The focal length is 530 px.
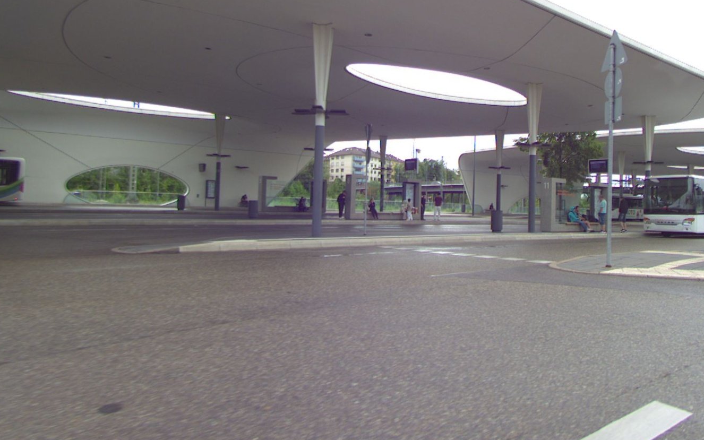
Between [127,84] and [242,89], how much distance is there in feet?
19.5

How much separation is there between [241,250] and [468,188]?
56314 mm

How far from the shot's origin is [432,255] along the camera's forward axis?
1228 centimetres

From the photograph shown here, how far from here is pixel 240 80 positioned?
2553 cm

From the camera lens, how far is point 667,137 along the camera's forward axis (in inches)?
1655

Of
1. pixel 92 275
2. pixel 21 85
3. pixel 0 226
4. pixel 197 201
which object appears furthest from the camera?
pixel 197 201

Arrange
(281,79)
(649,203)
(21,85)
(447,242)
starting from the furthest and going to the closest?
(21,85)
(649,203)
(281,79)
(447,242)

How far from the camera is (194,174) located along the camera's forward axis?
4639 cm

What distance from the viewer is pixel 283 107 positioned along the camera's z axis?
3272cm

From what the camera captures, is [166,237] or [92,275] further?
[166,237]

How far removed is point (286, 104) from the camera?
31.5m

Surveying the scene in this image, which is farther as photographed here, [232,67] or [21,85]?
[21,85]

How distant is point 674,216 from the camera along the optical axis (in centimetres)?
2528

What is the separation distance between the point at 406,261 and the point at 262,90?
64.0 feet

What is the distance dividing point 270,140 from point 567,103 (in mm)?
28654

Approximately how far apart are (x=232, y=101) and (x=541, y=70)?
59.1 feet

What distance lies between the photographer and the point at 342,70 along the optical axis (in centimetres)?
2516

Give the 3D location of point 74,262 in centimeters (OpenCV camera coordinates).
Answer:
(-520, 76, 1030)

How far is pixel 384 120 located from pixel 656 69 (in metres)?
18.1

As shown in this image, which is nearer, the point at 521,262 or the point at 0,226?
the point at 521,262

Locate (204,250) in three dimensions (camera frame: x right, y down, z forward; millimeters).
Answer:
(-3515, 695, 12959)

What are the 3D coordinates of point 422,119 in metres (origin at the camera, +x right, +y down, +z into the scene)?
(4.83, -6.63, 35.33)

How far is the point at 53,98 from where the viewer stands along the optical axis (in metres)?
36.9
